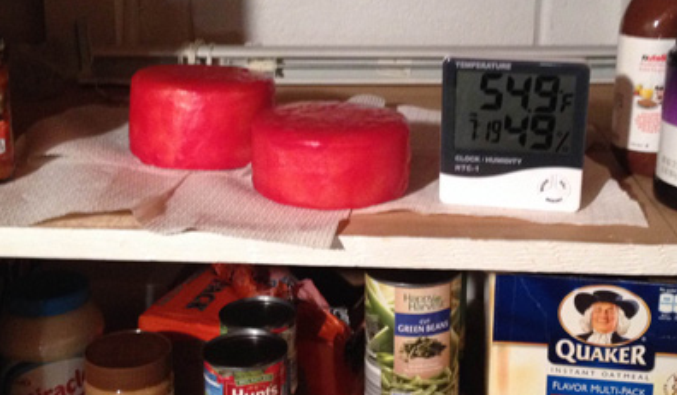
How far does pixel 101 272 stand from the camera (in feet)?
3.90

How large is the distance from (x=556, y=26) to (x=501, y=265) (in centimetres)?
56

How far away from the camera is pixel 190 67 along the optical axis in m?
0.86

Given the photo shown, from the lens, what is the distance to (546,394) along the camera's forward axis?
787mm

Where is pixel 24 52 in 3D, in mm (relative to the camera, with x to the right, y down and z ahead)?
(-350, -162, 1077)

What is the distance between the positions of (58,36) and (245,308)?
18.1 inches

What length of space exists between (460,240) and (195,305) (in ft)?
1.15

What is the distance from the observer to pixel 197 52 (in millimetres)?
1082

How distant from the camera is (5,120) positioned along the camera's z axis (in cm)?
74

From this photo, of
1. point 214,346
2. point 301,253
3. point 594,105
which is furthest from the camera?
point 594,105

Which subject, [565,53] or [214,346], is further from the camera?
[565,53]

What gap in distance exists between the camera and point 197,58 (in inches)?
42.7

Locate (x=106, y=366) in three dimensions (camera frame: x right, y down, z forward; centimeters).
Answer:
(-19, 14, 81)

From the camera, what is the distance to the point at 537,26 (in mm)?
1152

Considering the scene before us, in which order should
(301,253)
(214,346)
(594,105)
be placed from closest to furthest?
1. (301,253)
2. (214,346)
3. (594,105)

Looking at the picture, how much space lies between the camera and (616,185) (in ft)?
2.50

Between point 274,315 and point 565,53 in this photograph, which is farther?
point 565,53

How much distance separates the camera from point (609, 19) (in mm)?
1149

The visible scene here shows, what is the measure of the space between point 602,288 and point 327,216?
0.23 metres

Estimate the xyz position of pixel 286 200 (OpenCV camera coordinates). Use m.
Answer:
(-0.04, 0.00, 0.73)

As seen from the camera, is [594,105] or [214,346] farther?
[594,105]

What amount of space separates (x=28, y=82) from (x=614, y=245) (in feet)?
2.26

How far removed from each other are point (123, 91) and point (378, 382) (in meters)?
0.49
